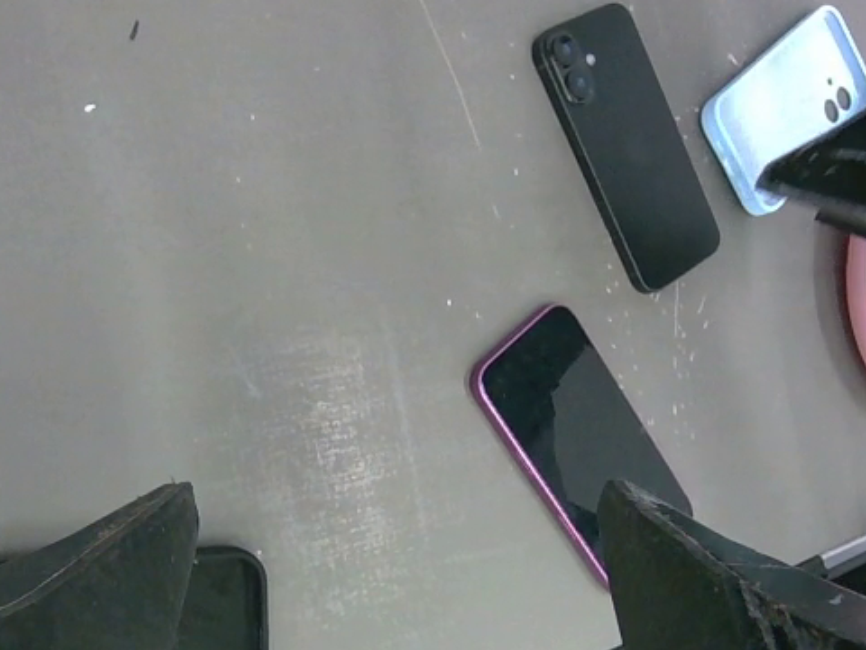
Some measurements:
My fingers vs the light blue case at pixel (771, 111): how far apart, left to right?
[A] 23.2 cm left
[B] 23.2 cm right
=> [B]
left or right to line up w/ the phone at pixel (590, 60)?
[A] right
[B] left
=> [A]
How far does the hand need to go straight ahead to be even with the light blue case at pixel (771, 111)?
[A] 34.0 cm
[B] 72.3 cm
=> [A]
Ignoring left-right and up-down, how far ahead of the fingers along the gripper's axis is the phone at pixel (590, 60)?
[A] 16.0 cm
[B] 29.2 cm
=> [B]
